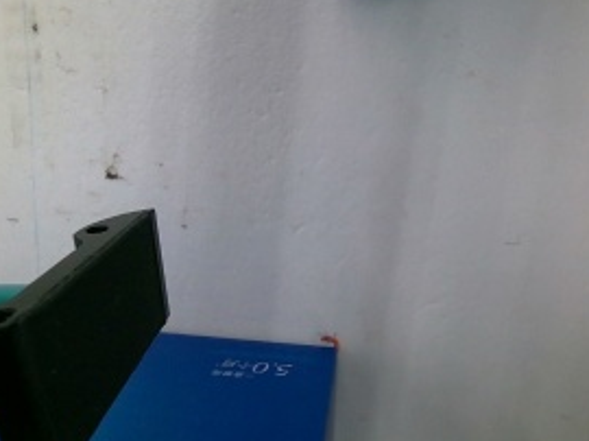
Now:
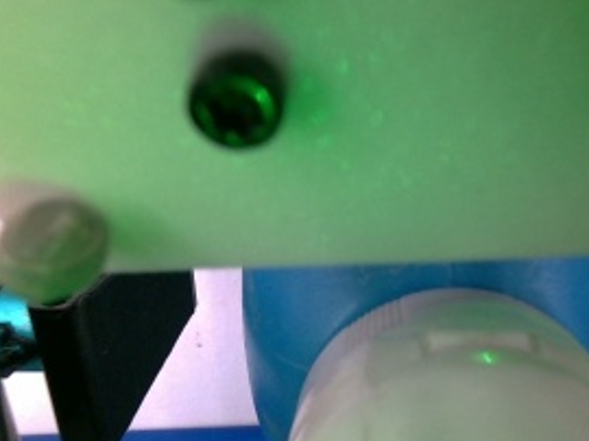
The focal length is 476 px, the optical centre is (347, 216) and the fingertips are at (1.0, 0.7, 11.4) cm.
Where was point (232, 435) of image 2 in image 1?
[206, 343]
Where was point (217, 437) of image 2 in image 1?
[186, 344]
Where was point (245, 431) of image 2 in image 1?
[223, 342]
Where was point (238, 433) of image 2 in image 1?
[215, 343]
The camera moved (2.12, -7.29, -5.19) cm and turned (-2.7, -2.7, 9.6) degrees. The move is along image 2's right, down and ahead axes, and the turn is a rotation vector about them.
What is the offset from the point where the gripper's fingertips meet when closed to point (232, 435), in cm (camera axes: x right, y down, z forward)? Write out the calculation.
In image 1: (206, 343)
Lens distortion: small
Corrected for the turn = (206, 343) rotated by (2.7, 2.7, -9.6) degrees = (252, 337)
Parallax in y = 337 - 435 = -98 px
Pixels from centre = 337 - 216 = 121 px
Depth = (focal length · move down - pixels from centre · move ahead) / parallax = (476 · (-7.29) - 121 · (-5.19)) / (-98) = (-3470.04 - (-627.99)) / (-98) = -2842.05 / (-98) = 29.0 cm
Right of the camera ≈ -7.1 cm
Down from the camera ≈ 13.5 cm
From the fingertips = (right, down, depth) - fingertips = (-7.1, 13.5, 29.0) - (1.0, 0.7, 11.4) = (-8.1, 12.8, 17.6) cm
Between the fingers? no
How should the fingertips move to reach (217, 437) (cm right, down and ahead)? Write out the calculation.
In image 1: (186, 344)
Lens distortion: small
Corrected for the turn = (186, 344) rotated by (2.7, 2.7, -9.6) degrees = (233, 341)
Parallax in y = 341 - 437 = -96 px
Pixels from centre = 341 - 216 = 125 px
Depth = (focal length · move down - pixels from centre · move ahead) / parallax = (476 · (-7.29) - 125 · (-5.19)) / (-96) = (-3470.04 - (-648.75)) / (-96) = -2821.29 / (-96) = 29.4 cm
Right of the camera ≈ -8.1 cm
Down from the camera ≈ 13.8 cm
From the fingertips = (right, down, depth) - fingertips = (-8.1, 13.8, 29.4) - (1.0, 0.7, 11.4) = (-9.1, 13.1, 18.0) cm
Between the fingers? no
